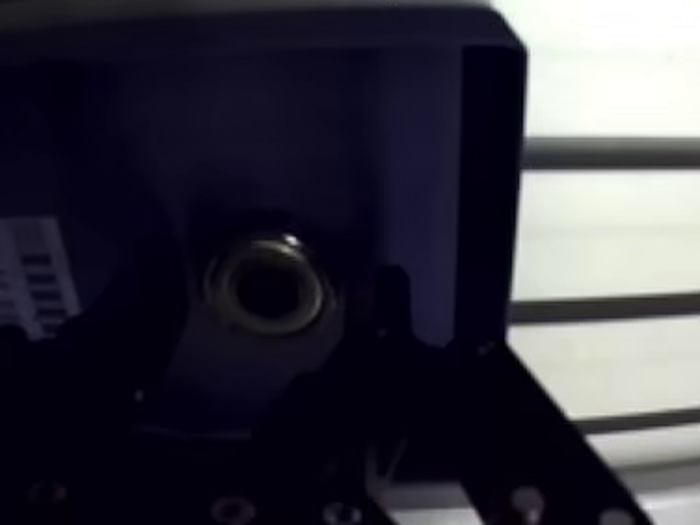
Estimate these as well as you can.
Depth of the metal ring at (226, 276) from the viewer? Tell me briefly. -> Roughly 6.8 inches from the viewpoint.
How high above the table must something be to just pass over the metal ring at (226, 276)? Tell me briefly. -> It reaches 0.8 inches.
